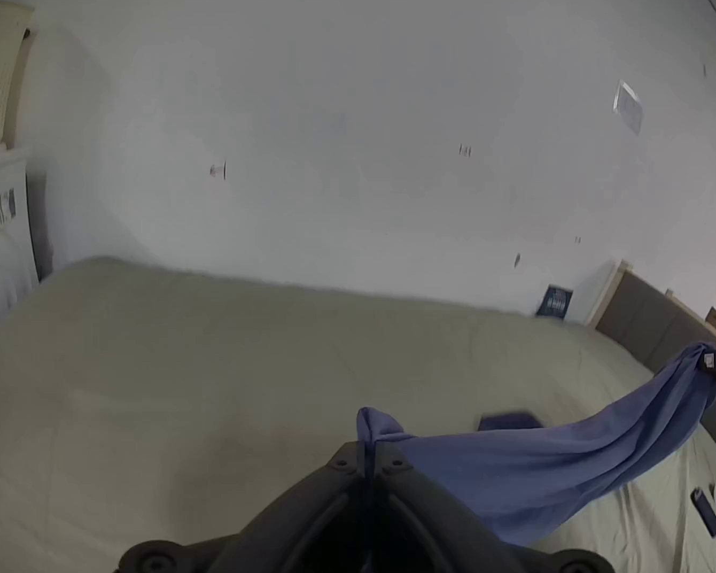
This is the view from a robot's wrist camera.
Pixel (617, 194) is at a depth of 0.911 meters.
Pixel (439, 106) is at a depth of 0.718 meters.
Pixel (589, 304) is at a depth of 1.139 meters.
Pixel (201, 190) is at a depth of 0.717 meters.
